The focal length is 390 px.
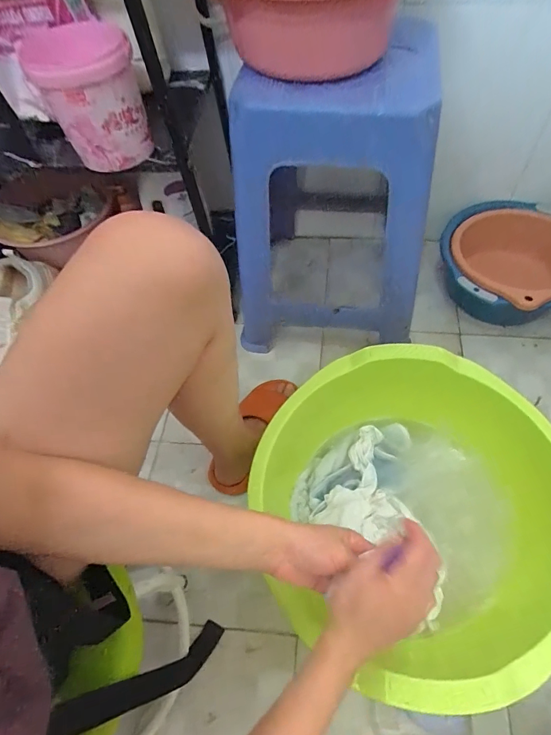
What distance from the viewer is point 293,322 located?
83.2 cm

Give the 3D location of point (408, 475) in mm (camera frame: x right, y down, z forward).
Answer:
(230, 187, 639)

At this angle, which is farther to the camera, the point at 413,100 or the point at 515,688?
the point at 413,100

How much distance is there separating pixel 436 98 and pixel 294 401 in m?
0.42

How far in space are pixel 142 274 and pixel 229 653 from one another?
21.56 inches

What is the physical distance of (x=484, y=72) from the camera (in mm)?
744

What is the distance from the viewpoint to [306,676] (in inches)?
11.92

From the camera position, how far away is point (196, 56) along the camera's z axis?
73.4 centimetres

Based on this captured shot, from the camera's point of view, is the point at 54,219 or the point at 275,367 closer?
the point at 275,367

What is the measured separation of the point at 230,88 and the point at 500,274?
724mm

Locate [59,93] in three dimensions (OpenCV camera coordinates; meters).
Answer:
(-0.267, -0.340, 0.555)

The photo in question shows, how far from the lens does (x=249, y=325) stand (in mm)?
883

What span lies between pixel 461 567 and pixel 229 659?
373 mm

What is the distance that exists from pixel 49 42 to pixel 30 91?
0.09 m

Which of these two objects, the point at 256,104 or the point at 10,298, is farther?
the point at 10,298

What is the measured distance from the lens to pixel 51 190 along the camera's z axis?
93.0 centimetres

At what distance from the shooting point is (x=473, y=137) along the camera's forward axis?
2.792 ft

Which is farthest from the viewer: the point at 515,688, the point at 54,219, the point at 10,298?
the point at 54,219

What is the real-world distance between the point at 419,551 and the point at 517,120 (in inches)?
34.58

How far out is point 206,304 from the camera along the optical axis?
34.8 cm

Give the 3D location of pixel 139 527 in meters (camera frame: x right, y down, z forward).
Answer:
(-0.115, 0.140, 0.337)

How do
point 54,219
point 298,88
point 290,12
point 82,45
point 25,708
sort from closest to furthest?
point 25,708 → point 290,12 → point 298,88 → point 82,45 → point 54,219

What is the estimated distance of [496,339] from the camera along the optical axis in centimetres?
82.1
